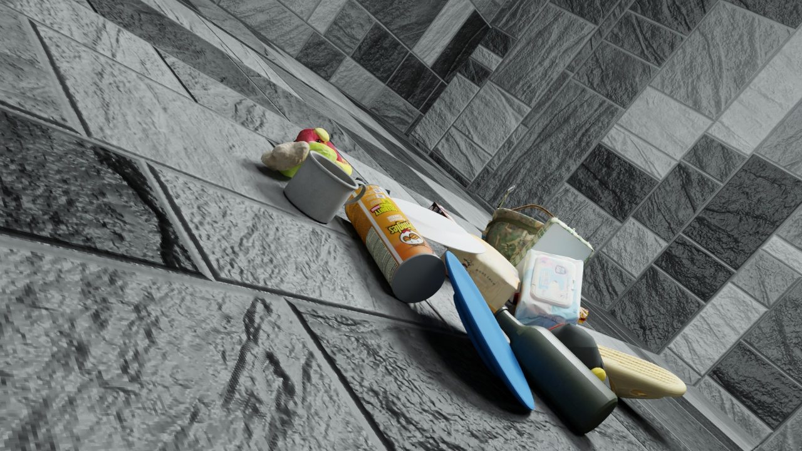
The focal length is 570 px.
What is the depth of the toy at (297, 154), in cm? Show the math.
Edge pixels: (267, 167), (327, 145)
True span ~ 9.4 cm
Apparent span = sqrt((327 - 267)**2 + (167 - 145)**2) = 64 px
Depth = focal length * true span / apparent span = 570 * 9.4 / 64 = 83.7 cm
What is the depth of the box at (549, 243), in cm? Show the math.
Edge pixels: (564, 223), (518, 271)
True span ~ 14.4 cm
Apparent span = sqrt((564 - 518)**2 + (271 - 223)**2) = 66 px
Depth = focal length * true span / apparent span = 570 * 14.4 / 66 = 124.4 cm
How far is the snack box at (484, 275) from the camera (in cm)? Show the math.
Edge pixels: (469, 234), (512, 296)
True span ~ 14.6 cm
Apparent span = sqrt((512 - 469)**2 + (296 - 234)**2) = 75 px
Depth = focal length * true span / apparent span = 570 * 14.6 / 75 = 111.0 cm
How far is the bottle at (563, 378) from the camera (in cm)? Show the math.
Edge pixels: (495, 312), (604, 421)
True span ~ 22.2 cm
Apparent span = sqrt((604 - 495)**2 + (421 - 312)**2) = 154 px
Depth = focal length * true span / apparent span = 570 * 22.2 / 154 = 82.2 cm
